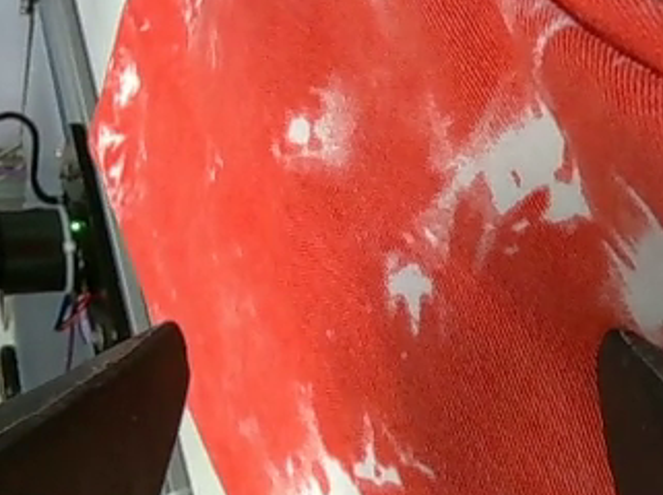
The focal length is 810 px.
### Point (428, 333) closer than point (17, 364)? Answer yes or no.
yes

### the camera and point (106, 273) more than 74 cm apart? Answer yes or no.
no

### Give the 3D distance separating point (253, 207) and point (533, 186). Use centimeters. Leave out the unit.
11.6

